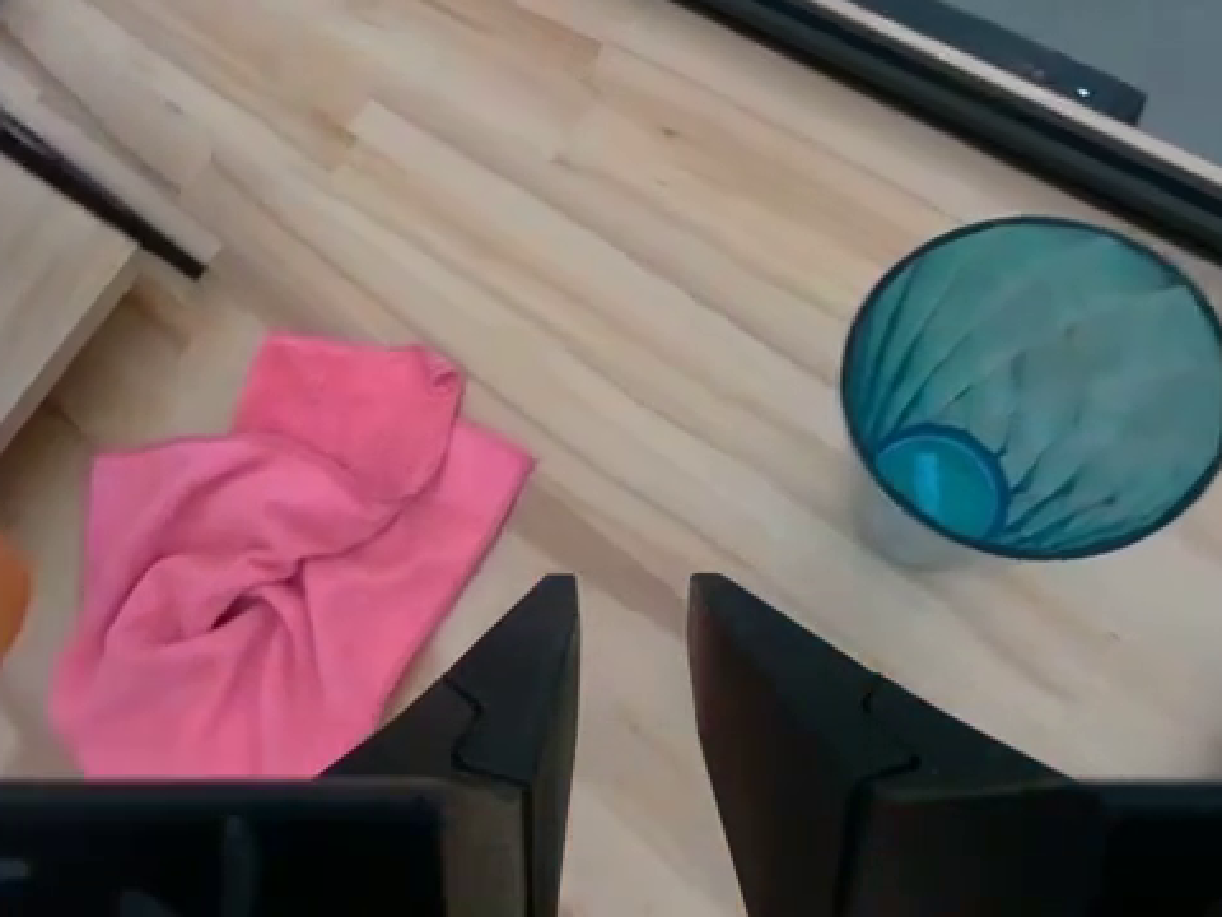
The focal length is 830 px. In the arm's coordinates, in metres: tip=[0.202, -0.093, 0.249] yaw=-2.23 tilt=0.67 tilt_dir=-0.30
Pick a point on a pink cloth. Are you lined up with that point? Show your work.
Pink cloth: at (294, 536)
Where the gripper would land if lowered vertically: (755, 661)
Offset right in the picture ≈ -0.216 m
Offset up in the picture ≈ 0.059 m
Picture right, in the arm's axes = (cos(yaw), sin(yaw)) = (cos(-2.23), sin(-2.23)) = (-0.612, -0.790)
Picture up, in the arm's axes = (-sin(yaw), cos(yaw)) = (0.790, -0.612)
Move = offset right × picture right + offset up × picture up = -0.216 × (-0.612, -0.790) + 0.059 × (0.790, -0.612) = (0.179, 0.135) m
Target = tip + move = (0.202, -0.093) + (0.179, 0.135) = (0.381, 0.042) m
Length of the move = √(0.179² + 0.135²) = 0.224 m
Lined up (within 0.02 m)? 0.224 ≥ 0.02, so no
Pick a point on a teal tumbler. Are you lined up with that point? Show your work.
Teal tumbler: at (1039, 380)
Where the gripper would land if lowered vertically: (755, 661)
Offset right in the picture ≈ 0.105 m
Offset up in the picture ≈ 0.091 m
Picture right, in the arm's axes = (cos(yaw), sin(yaw)) = (cos(-2.23), sin(-2.23)) = (-0.612, -0.790)
Picture up, in the arm's axes = (-sin(yaw), cos(yaw)) = (0.790, -0.612)
Move = offset right × picture right + offset up × picture up = 0.105 × (-0.612, -0.790) + 0.091 × (0.790, -0.612) = (0.008, -0.139) m
Target = tip + move = (0.202, -0.093) + (0.008, -0.139) = (0.210, -0.232) m
Length of the move = √(0.008² + (-0.139)²) = 0.139 m
Lined up (within 0.02 m)? 0.139 ≥ 0.02, so no
